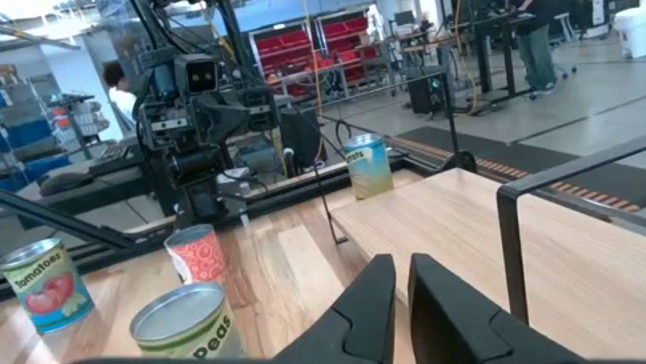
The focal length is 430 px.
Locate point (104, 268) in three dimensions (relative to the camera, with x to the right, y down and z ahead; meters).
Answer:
(-0.352, 0.141, 0.725)

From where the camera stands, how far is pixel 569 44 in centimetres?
473.1

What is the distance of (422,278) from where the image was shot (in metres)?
0.087

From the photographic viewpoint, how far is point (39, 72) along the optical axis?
14.183ft

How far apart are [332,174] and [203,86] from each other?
0.319 meters

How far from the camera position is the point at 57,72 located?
4.351m

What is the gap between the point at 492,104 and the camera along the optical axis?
174.17 inches

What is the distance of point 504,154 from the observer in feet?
10.323

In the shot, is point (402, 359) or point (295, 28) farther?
point (295, 28)

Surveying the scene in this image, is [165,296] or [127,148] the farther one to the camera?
[127,148]

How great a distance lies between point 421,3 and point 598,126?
230.2 cm

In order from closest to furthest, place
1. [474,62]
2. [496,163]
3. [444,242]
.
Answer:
[444,242]
[496,163]
[474,62]

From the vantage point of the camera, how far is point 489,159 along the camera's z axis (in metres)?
3.132

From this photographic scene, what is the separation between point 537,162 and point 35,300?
2949 millimetres

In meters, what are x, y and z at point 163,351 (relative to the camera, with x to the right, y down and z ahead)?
(-0.106, 0.113, 0.292)

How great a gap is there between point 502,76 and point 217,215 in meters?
4.432

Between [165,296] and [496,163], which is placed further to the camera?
[496,163]

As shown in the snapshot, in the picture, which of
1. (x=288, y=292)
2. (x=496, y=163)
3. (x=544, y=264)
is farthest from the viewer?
(x=496, y=163)

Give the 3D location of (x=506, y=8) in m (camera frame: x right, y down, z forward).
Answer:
(1.809, -1.701, 4.152)

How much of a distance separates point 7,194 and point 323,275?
0.527 metres

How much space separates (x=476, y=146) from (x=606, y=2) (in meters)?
2.697

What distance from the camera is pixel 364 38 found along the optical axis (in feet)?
15.104

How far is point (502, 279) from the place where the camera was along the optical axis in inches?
13.29
